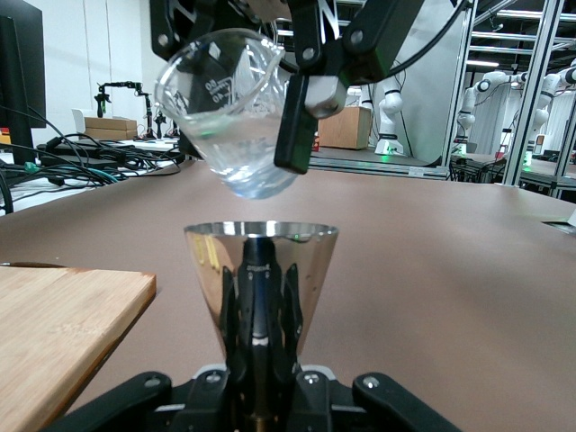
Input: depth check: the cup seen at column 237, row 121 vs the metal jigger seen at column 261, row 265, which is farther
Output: The cup, by depth.
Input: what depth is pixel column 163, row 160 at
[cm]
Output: I'd say 124.0 centimeters.
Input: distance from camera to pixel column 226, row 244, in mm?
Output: About 99 millimeters.
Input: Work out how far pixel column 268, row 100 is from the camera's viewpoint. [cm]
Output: I'd say 21.1 centimeters.
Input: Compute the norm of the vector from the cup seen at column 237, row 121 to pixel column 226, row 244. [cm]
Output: They're about 13.9 centimeters apart.
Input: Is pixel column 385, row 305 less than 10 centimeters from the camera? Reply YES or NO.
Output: NO.
